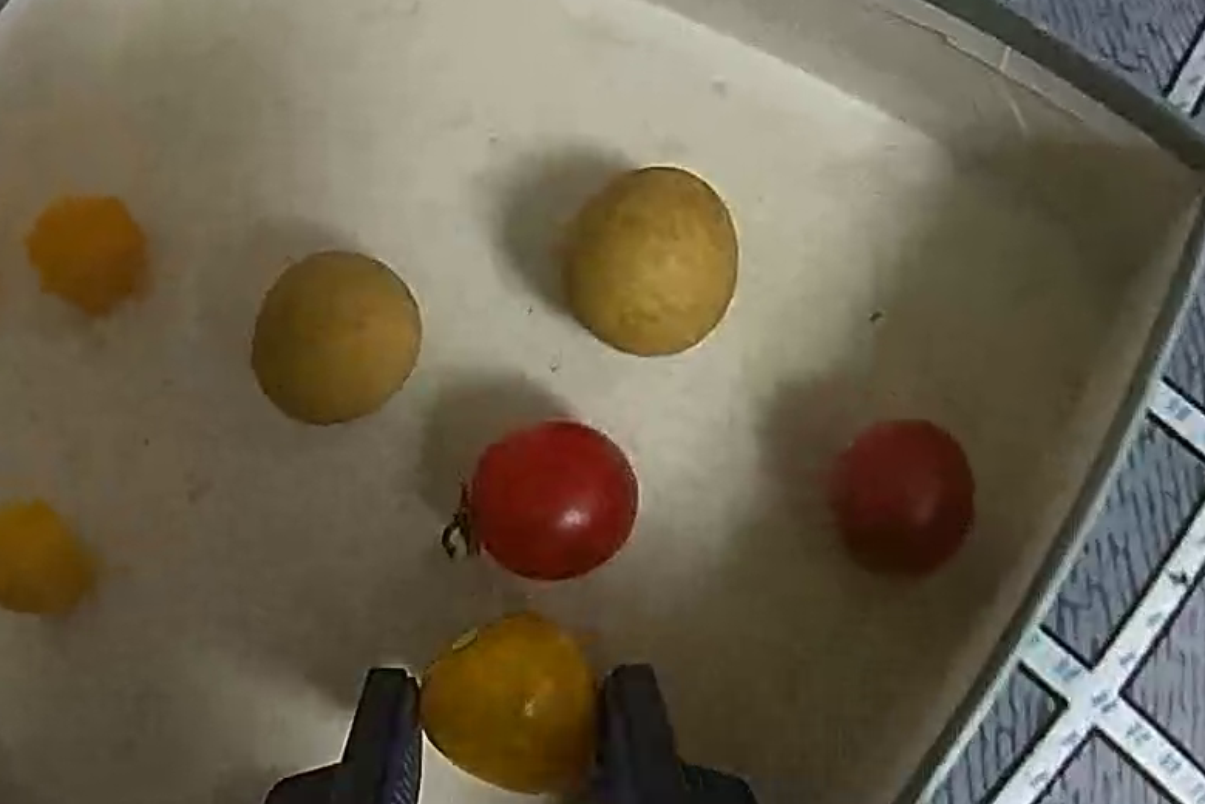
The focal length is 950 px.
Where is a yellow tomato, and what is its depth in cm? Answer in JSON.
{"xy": [513, 685], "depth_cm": 11.2}
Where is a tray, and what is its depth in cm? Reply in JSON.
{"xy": [291, 22], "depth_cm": 17.2}
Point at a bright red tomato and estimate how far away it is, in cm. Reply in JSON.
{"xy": [899, 489], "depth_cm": 11.3}
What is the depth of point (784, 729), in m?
0.125
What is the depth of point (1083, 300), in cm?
12.5
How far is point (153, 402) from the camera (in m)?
0.161
